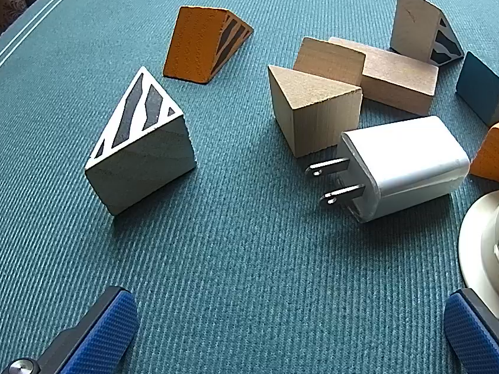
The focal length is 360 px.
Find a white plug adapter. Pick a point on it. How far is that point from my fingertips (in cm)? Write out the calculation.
Where the fingertips would meet: pixel (288, 277), depth ≈ 13.1 cm
White plug adapter: pixel (401, 164), depth ≈ 11.8 cm
Forward = object depth - fingertip depth = 11.8 - 13.1 = -1.3 cm
Right of the fingertips ≈ 3.8 cm
Down from the fingertips ≈ -4.1 cm
Total distance = √(forward² + right² + down²) = √((-1.3)² + 3.8² + (-4.1)²) = 5.7 cm
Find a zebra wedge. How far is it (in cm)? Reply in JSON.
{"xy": [139, 141], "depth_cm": 11.7}
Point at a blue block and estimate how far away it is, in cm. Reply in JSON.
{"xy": [484, 87], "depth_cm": 15.6}
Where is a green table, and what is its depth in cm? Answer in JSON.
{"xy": [258, 345], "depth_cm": 10.4}
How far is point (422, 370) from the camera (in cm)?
9.8
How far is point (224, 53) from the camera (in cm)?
18.3
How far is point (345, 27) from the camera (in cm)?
21.4
